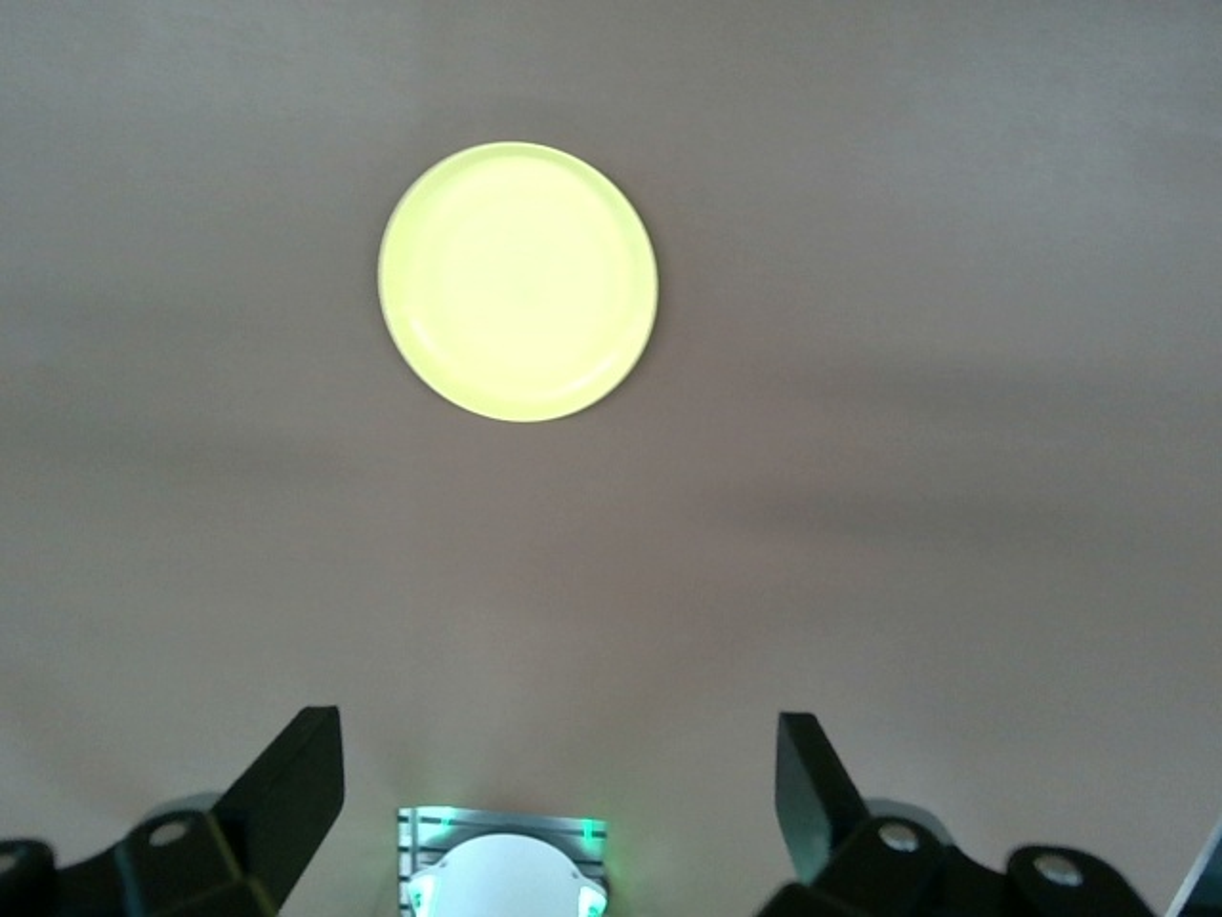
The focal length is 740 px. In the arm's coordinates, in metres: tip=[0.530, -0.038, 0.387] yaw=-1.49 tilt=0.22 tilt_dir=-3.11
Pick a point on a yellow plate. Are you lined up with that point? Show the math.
Yellow plate: at (516, 262)
Going straight down, the gripper lands at: (599, 365)
Offset right in the picture ≈ -0.054 m
Offset up in the picture ≈ 0.072 m
Picture right, in the arm's axes = (cos(yaw), sin(yaw)) = (cos(-1.49), sin(-1.49)) = (0.081, -0.997)
Picture up, in the arm's axes = (-sin(yaw), cos(yaw)) = (0.997, 0.081)
Move = offset right * picture right + offset up * picture up = -0.054 * (0.081, -0.997) + 0.072 * (0.997, 0.081) = (0.067, 0.060) m
Target = tip + move = (0.530, -0.038) + (0.067, 0.060) = (0.597, 0.022) m
Distance to move = sqrt(0.067^2 + 0.060^2) = 0.090 m
Lined up (within 0.02 m)? 0.090 >= 0.02, so no
